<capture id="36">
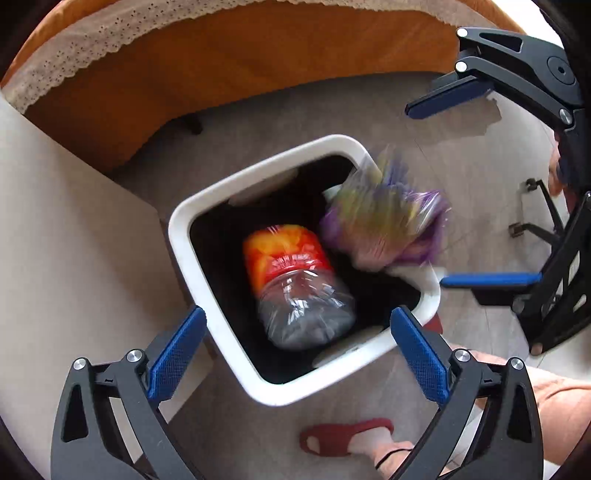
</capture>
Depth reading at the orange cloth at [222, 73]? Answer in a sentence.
The picture puts the orange cloth at [222, 73] at a depth of 315 millimeters.

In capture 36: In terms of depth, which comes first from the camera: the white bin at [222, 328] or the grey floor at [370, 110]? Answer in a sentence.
Between the white bin at [222, 328] and the grey floor at [370, 110], the lens is nearest to the white bin.

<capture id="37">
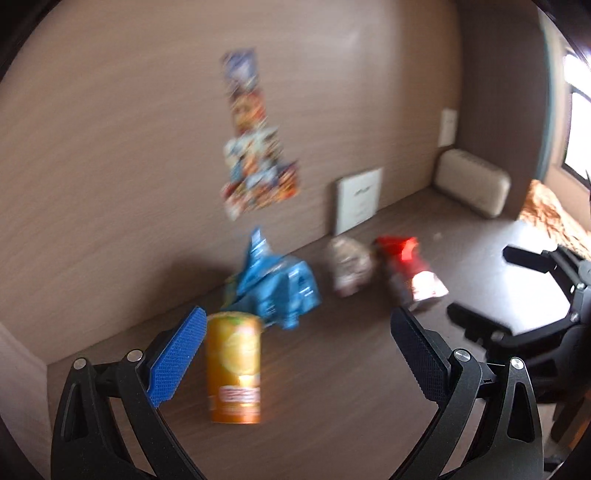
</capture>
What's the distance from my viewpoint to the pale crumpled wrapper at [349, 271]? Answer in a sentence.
The camera is separated from the pale crumpled wrapper at [349, 271] by 231 millimeters.

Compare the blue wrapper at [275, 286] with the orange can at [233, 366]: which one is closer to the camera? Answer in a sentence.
In the depth comparison of the blue wrapper at [275, 286] and the orange can at [233, 366], the closer one is the orange can.

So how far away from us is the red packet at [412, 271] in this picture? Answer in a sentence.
Along the camera's viewing axis, the red packet at [412, 271] is 212 millimeters out.

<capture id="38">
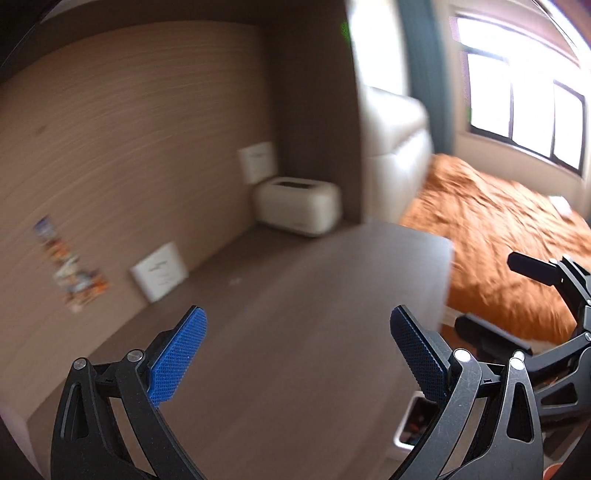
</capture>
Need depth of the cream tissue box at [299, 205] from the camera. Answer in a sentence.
In camera coordinates, the cream tissue box at [299, 205] has a depth of 435 millimeters.

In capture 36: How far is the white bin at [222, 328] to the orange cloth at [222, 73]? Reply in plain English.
Straight-line distance, the white bin at [222, 328] to the orange cloth at [222, 73]: 419 millimeters.

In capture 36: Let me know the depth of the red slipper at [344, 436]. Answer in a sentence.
Relative to the camera, the red slipper at [344, 436] sits at a depth of 388 millimeters.

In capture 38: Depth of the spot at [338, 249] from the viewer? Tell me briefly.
The depth at the spot at [338, 249] is 430 millimeters.

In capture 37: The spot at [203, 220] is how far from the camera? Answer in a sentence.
From where the picture was taken, the spot at [203, 220] is about 210 millimeters away.

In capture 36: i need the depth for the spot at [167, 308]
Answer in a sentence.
Measured from the camera, the spot at [167, 308] is 310 millimeters away.

